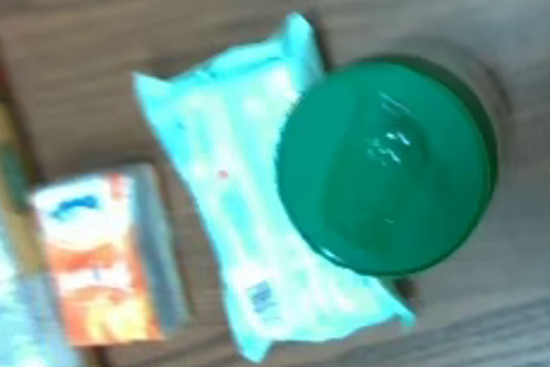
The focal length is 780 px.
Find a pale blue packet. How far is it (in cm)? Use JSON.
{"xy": [299, 301], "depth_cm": 32.3}
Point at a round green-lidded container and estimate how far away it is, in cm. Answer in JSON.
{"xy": [387, 137], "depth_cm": 23.0}
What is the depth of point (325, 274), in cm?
31.5
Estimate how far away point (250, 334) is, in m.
0.335
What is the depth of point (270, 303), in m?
0.326
